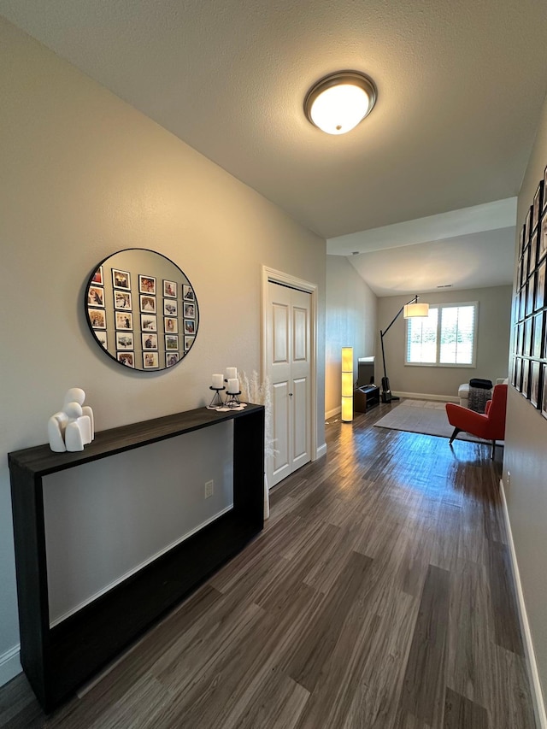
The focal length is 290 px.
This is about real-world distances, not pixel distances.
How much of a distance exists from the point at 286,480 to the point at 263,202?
2.69 meters

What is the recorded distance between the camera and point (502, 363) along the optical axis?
21.5 ft

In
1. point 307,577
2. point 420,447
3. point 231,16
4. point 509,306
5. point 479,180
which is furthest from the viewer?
point 509,306

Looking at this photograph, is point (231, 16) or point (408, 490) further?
point (408, 490)

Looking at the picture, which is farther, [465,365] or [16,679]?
[465,365]

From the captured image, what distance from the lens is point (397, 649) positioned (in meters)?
1.35

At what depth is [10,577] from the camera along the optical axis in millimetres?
1214

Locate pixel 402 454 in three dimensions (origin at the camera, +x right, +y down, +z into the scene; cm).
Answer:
(170, 117, 378)

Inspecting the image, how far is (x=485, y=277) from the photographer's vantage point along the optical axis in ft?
20.3

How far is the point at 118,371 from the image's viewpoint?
1.56 m

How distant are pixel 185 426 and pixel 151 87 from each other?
5.75ft

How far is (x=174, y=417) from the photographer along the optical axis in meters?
1.79

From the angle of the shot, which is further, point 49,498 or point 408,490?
point 408,490

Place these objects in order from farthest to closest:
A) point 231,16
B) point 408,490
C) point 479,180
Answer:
point 408,490, point 479,180, point 231,16

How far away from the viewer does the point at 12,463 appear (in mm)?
1167

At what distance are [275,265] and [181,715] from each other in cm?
281

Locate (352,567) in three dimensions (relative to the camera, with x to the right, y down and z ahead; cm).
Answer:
(51, 130, 186)

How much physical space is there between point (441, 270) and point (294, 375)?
16.1ft

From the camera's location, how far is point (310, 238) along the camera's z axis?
3.24 meters

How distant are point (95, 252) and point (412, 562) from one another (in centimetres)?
262

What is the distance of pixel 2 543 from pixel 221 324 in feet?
5.29

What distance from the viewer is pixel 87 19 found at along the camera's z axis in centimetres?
115

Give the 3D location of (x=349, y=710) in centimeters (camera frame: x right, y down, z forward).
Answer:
(29, 134, 112)
